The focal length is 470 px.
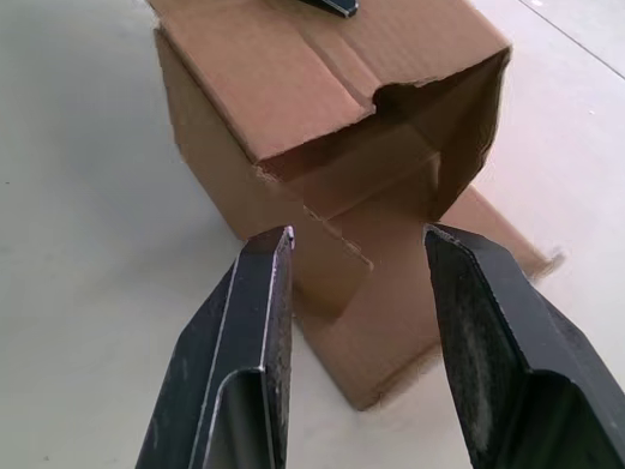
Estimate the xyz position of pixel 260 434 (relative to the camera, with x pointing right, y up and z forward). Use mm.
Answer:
(-7, -27, 65)

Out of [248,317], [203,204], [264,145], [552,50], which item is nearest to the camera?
[248,317]

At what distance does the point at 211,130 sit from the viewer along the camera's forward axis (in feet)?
0.483

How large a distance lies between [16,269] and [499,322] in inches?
6.55

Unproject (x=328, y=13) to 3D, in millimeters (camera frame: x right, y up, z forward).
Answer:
(5, 74, 154)

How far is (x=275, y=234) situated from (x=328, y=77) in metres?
0.070

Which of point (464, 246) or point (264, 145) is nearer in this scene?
point (464, 246)

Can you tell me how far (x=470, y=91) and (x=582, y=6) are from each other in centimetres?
20.5

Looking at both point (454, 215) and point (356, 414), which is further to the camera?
point (454, 215)

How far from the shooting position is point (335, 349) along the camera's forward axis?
16.5 cm

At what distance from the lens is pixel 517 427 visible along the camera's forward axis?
6.4 centimetres

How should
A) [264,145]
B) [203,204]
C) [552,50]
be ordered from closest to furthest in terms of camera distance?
[264,145] → [203,204] → [552,50]

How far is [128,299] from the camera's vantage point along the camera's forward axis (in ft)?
0.544

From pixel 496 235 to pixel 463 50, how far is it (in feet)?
0.261

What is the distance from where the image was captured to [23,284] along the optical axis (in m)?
0.164

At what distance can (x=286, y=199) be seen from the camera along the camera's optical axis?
0.423ft

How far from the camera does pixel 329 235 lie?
129 millimetres

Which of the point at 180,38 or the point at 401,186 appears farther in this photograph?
the point at 401,186

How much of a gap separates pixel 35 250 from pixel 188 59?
93mm

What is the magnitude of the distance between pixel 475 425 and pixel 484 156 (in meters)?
0.111

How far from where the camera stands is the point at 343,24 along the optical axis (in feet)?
0.502

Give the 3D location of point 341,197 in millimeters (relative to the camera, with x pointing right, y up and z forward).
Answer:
(12, 16, 198)

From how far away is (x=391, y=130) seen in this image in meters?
0.212
